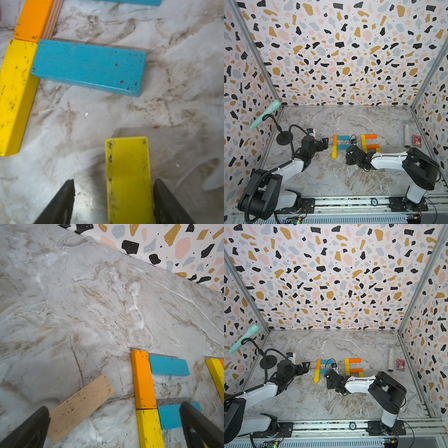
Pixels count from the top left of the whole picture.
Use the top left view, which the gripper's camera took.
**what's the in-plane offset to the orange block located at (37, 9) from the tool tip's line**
Left: 6.9 centimeters; up: 10.0 centimeters.

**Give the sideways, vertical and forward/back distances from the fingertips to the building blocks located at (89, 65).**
Left: 2.0 centimeters; up: 6.3 centimeters; forward: 4.8 centimeters.

